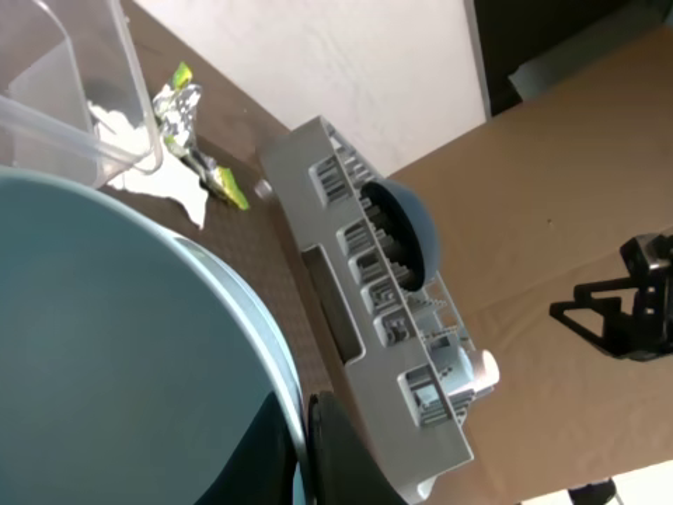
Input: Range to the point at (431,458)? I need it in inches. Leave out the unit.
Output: 19.8
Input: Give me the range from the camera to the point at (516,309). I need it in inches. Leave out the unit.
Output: 42.3
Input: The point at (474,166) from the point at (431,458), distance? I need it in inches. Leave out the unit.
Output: 31.5
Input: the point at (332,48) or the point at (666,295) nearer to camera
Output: point at (666,295)
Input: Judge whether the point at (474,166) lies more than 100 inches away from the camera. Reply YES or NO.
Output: NO.
